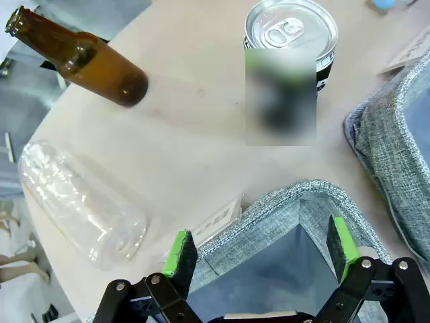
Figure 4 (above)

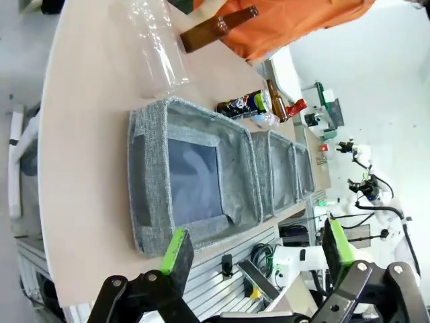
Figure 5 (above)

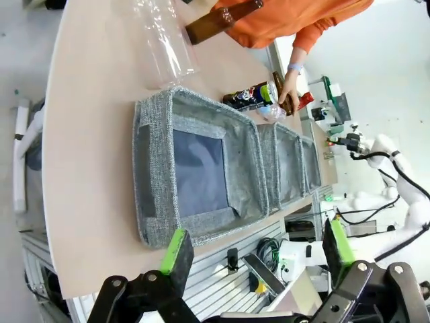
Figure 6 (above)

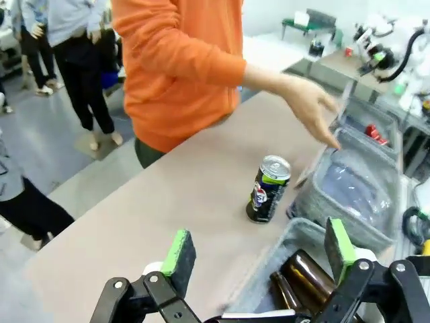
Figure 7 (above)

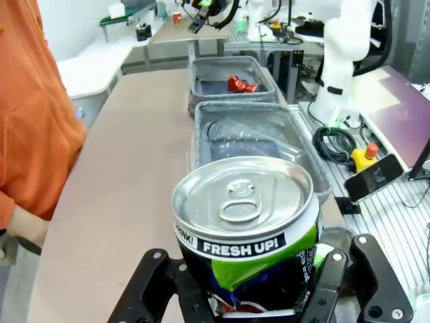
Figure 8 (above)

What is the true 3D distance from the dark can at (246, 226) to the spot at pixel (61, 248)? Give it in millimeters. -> 450 mm
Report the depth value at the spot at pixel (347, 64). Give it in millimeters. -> 685 mm
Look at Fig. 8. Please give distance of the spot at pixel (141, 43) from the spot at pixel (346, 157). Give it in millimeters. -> 1531 mm
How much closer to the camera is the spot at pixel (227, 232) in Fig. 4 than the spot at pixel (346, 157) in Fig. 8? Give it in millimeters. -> 557 mm
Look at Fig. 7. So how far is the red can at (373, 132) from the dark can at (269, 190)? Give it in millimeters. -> 552 mm
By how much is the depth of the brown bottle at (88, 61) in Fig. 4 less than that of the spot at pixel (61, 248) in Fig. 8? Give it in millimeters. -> 185 mm
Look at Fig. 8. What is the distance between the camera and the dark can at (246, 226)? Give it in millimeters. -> 84 mm
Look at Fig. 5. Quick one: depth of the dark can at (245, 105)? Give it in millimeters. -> 563 mm
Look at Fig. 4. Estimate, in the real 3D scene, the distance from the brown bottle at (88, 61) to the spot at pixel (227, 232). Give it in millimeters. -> 201 mm
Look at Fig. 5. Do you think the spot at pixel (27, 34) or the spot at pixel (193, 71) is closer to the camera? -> the spot at pixel (193, 71)
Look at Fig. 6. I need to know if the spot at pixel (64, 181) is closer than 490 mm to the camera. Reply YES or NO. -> YES
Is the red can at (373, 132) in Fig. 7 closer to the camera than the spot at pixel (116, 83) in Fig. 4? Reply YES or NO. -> NO
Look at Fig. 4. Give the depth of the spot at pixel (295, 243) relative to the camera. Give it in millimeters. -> 220 mm
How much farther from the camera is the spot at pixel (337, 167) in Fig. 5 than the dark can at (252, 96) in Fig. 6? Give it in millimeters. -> 2691 mm
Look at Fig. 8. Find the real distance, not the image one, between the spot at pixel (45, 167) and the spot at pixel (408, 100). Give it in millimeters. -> 1288 mm
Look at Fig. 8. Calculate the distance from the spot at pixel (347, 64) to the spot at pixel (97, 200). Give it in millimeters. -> 832 mm
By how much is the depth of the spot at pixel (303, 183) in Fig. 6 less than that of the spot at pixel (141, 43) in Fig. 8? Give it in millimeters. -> 757 mm
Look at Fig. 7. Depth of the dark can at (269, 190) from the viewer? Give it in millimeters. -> 423 mm
